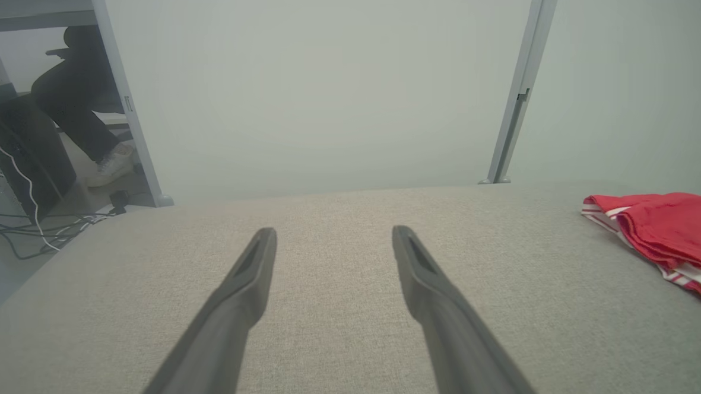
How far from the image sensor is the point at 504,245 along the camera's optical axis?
0.381 m

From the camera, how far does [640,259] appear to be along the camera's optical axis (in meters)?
0.365

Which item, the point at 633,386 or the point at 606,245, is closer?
the point at 633,386

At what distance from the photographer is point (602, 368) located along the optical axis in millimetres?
241

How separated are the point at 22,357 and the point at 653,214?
2.395 ft

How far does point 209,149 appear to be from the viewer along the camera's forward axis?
770mm

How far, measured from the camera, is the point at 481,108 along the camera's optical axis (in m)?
0.830

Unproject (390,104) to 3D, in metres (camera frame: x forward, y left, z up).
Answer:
(0.786, -0.105, 0.243)

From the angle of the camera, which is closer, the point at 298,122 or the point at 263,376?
the point at 263,376

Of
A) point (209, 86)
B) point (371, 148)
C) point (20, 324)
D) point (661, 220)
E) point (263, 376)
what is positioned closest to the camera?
point (263, 376)

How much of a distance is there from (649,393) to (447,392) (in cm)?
30.7

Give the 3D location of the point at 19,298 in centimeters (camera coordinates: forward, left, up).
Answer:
(29.7, 38.3, -11.6)

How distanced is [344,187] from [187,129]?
0.451 m

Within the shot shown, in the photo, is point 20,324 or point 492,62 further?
point 492,62

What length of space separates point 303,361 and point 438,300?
8.33 inches

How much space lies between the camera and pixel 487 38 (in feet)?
2.456

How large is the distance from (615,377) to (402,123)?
26.96 inches

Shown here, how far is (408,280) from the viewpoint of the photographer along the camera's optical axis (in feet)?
0.278

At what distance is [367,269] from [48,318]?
345mm

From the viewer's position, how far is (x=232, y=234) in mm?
404

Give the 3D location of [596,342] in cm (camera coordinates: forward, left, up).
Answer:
(26.1, -23.0, -13.5)

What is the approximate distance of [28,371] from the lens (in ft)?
0.725

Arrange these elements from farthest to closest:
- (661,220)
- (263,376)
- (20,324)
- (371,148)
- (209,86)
(371,148) → (209,86) → (661,220) → (20,324) → (263,376)
